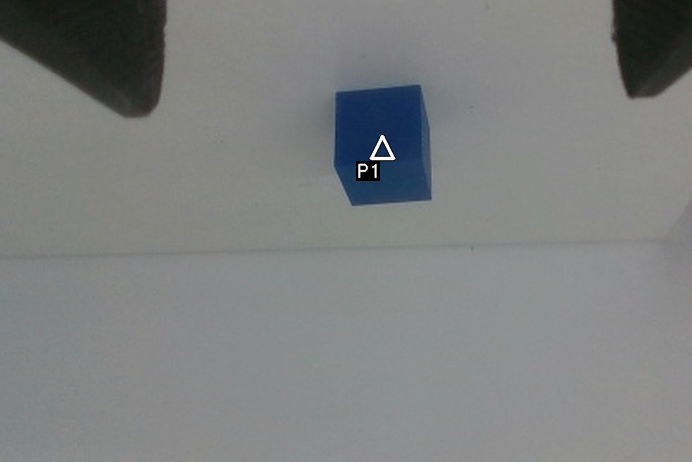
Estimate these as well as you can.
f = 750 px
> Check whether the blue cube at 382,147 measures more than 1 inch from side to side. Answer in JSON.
{"answer": true}
